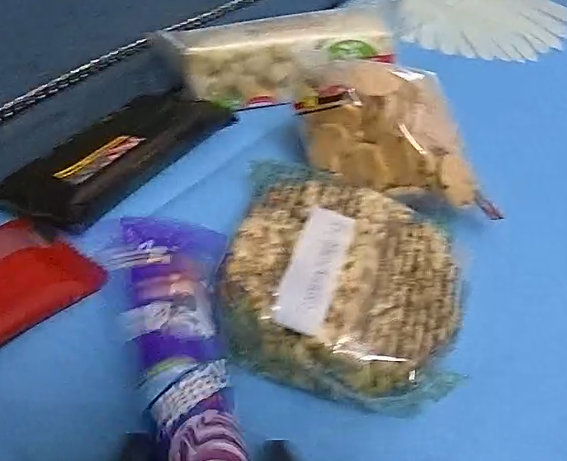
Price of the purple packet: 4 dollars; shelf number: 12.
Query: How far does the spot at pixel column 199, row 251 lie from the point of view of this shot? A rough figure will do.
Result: about 18 centimetres
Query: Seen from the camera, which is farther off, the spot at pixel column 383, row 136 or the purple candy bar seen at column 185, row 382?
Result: the spot at pixel column 383, row 136
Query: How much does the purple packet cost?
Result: The purple packet costs 4 dollars.
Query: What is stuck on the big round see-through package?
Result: a white label
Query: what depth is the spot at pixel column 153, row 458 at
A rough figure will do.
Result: about 13 centimetres
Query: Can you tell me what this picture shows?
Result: Several packaged items, including black, red and purple packets and some clear packages, are laid out on a bright blue surface.
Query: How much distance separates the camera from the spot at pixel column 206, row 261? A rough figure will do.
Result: about 18 centimetres
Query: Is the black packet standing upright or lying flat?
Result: lying flat
